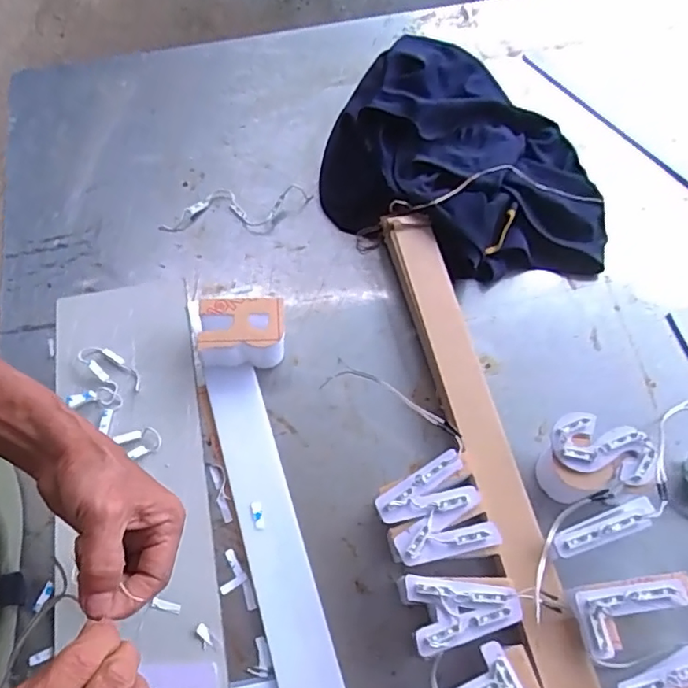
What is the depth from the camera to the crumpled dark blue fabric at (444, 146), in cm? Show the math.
Edges: (318, 197), (602, 197)
Real size across the view ≈ 31.8 cm
Size in the image = 602 - 318 = 284 px
Focal length ≈ 550 px
Depth = focal length · real size / size in the image = 550 · 31.8 / 284 = 61.6 cm
